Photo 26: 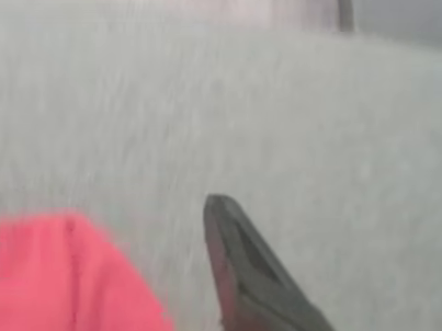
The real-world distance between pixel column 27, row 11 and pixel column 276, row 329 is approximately 23 cm.
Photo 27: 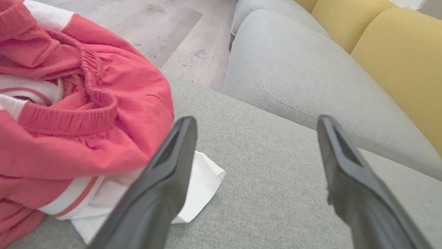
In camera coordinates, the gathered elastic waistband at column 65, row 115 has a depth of 19 cm.
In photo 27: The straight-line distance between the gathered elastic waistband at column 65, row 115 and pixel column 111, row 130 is 4 cm.
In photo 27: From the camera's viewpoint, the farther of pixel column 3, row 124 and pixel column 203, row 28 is pixel column 203, row 28.
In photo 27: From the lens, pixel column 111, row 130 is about 23 cm away.
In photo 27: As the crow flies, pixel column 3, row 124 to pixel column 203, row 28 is 199 cm.
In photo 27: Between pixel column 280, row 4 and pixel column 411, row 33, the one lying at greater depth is pixel column 280, row 4.
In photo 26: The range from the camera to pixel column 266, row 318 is 8 cm.
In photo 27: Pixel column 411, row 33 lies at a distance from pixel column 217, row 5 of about 199 cm.
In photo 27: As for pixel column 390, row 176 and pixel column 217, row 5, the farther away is pixel column 217, row 5.
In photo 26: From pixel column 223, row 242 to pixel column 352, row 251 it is 12 cm.
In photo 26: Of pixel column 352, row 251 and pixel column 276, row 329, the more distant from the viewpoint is pixel column 352, row 251.
